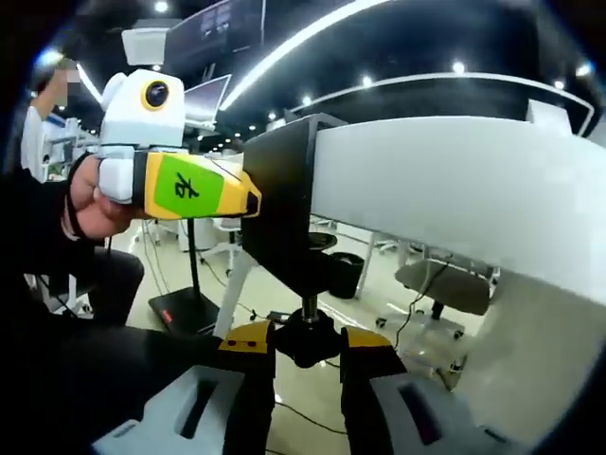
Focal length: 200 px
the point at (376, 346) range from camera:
78 mm
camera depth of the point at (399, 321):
1111 mm
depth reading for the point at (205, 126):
561 mm
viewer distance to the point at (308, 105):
3976 mm
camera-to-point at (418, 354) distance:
770 mm
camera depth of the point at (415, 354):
774 mm
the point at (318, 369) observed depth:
717 mm
